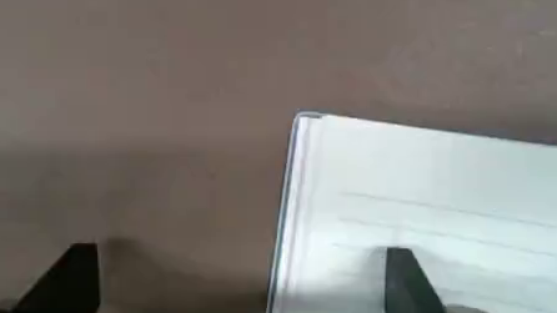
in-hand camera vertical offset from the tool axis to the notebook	Up by 1.1 centimetres.
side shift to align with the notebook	Right by 8.8 centimetres.
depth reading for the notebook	14.0 centimetres.
